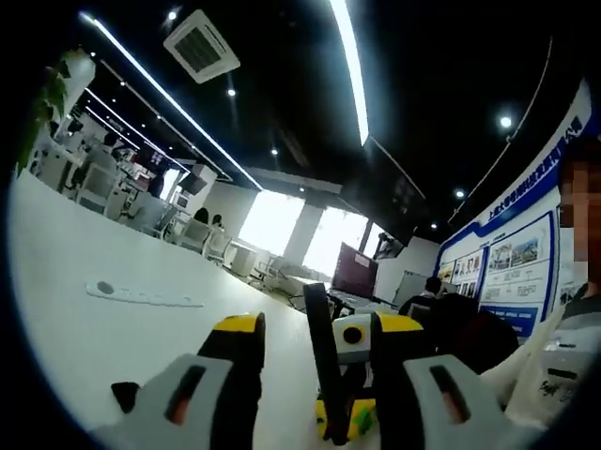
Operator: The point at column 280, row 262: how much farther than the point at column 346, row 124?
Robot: Looks like 2.27 m.
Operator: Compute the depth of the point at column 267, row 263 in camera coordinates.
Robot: 4.82 m from the camera.
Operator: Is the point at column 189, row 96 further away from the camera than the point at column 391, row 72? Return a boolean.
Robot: True
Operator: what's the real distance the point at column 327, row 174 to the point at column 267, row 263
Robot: It comes to 2.61 m.
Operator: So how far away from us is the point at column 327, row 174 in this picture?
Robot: I'd estimate 4.07 m.
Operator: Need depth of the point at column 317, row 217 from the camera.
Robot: It's about 5.26 m away.
